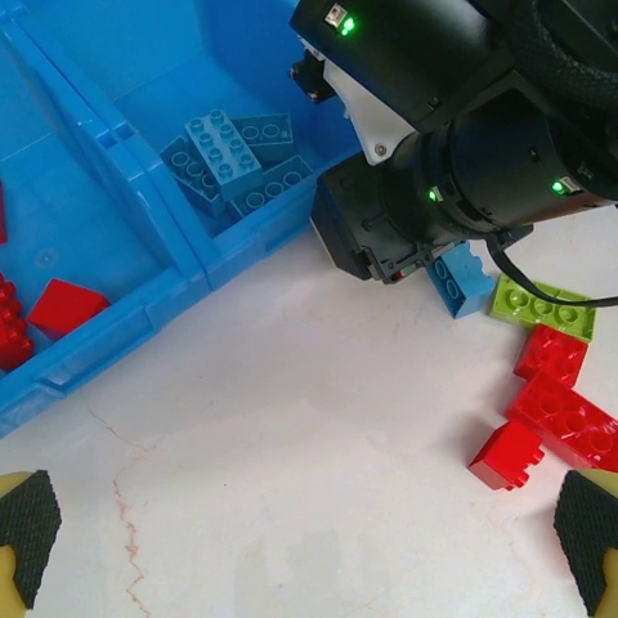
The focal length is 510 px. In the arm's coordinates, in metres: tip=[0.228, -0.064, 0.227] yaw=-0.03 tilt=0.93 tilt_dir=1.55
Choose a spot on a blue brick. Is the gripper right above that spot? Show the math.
Blue brick: at (225, 155)
Spot straight below the gripper: (309, 547)
Offset right in the picture ≈ -0.053 m
Offset up in the picture ≈ 0.244 m
Picture right, in the arm's axes = (cos(yaw), sin(yaw)) = (cos(-0.03), sin(-0.03)) = (1.000, -0.030)
Picture up, in the arm's axes = (-sin(yaw), cos(yaw)) = (0.030, 1.000)
Move = offset right × picture right + offset up × picture up = -0.053 × (1.000, -0.030) + 0.244 × (0.030, 1.000) = (-0.046, 0.246) m
New position = tip + move = (0.228, -0.064) + (-0.046, 0.246) = (0.182, 0.182) m
Distance to move = √((-0.046)² + 0.246²) = 0.250 m
Lined up (within 0.02 m)? 0.250 ≥ 0.02, so no
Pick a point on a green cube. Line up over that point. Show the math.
Green cube: at (515, 305)
Spot straight below the gripper: (309, 547)
Offset right in the picture ≈ 0.137 m
Offset up in the picture ≈ 0.141 m
Picture right, in the arm's axes = (cos(yaw), sin(yaw)) = (cos(-0.03), sin(-0.03)) = (1.000, -0.030)
Picture up, in the arm's axes = (-sin(yaw), cos(yaw)) = (0.030, 1.000)
Move = offset right × picture right + offset up × picture up = 0.137 × (1.000, -0.030) + 0.141 × (0.030, 1.000) = (0.141, 0.137) m
New position = tip + move = (0.228, -0.064) + (0.141, 0.137) = (0.369, 0.073) m
Distance to move = √(0.141² + 0.137²) = 0.197 m
Lined up already (within 0.02 m)? 0.197 ≥ 0.02, so no
